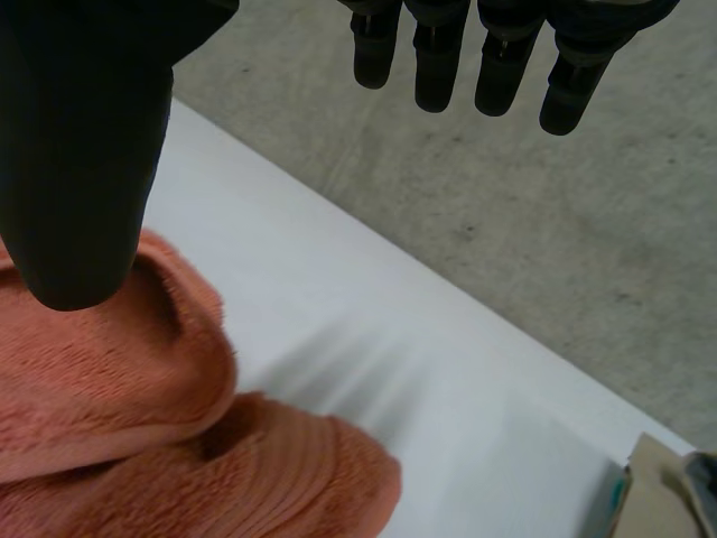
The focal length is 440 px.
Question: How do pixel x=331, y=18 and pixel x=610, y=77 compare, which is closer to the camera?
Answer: Pixel x=610, y=77

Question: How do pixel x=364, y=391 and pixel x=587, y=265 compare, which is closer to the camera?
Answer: Pixel x=364, y=391

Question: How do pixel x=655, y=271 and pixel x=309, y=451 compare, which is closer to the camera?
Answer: Pixel x=309, y=451

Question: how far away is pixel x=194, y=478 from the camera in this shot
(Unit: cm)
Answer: 11.5 cm

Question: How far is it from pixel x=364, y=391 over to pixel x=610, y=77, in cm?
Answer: 45.2 cm

